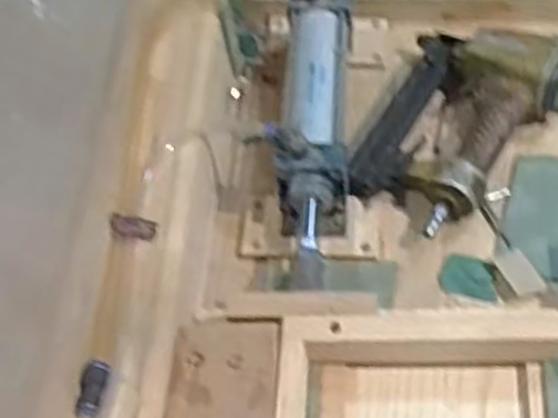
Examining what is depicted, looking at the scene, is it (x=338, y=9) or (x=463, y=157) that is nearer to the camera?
(x=463, y=157)

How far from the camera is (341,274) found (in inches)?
27.37

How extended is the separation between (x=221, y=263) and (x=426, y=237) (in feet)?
0.608

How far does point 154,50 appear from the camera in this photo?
0.731 meters

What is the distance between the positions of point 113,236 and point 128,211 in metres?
0.027

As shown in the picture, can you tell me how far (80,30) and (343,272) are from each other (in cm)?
29.0

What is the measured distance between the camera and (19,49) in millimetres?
669

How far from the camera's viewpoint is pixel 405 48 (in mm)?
848

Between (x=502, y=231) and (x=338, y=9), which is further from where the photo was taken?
(x=338, y=9)

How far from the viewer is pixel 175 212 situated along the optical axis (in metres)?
0.653

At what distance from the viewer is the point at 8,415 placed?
1.617ft

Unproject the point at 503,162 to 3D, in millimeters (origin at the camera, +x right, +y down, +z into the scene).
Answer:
(215, -45, 751)

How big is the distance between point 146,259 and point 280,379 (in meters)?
0.144

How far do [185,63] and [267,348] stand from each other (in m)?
0.288

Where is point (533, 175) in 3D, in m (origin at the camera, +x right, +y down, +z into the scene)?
(0.242, -0.032, 0.743)

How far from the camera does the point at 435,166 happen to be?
0.719m

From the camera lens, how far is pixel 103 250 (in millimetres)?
621

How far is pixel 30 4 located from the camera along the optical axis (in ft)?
2.279

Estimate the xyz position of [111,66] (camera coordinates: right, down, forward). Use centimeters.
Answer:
(-13.0, -11.0, 66.6)

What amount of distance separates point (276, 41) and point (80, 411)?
1.526 ft
